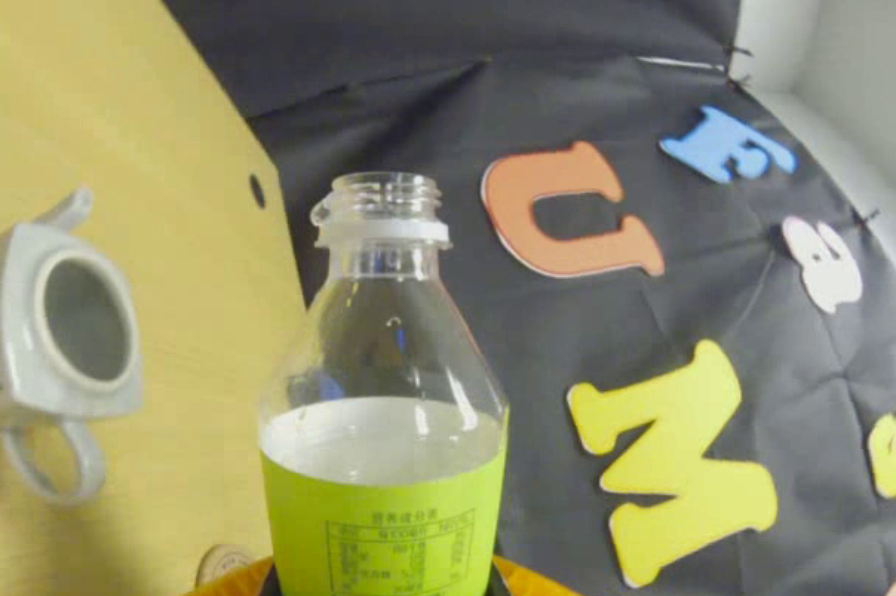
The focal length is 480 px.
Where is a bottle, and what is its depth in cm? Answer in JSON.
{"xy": [380, 404], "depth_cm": 9.8}
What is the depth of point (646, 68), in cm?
100.5
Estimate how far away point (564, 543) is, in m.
0.569
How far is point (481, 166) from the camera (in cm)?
85.2
